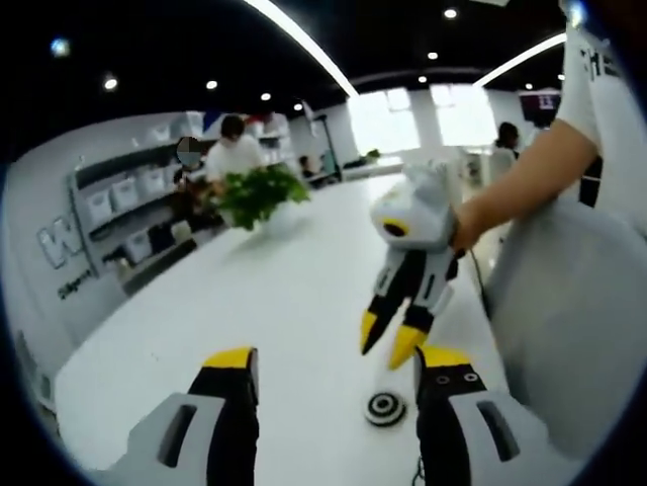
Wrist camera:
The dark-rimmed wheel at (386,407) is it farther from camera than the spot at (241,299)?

No.

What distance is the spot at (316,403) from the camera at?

Approx. 0.204 meters.

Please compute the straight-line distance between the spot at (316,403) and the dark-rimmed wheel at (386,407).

Approx. 0.084 meters.

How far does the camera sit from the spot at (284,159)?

Approx. 3.939 meters.

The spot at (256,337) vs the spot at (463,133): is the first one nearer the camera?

Yes.

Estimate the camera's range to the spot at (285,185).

Approx. 0.731 meters.

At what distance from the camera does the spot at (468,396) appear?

Approx. 0.052 meters.

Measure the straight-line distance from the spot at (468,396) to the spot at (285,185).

Approx. 0.763 meters.

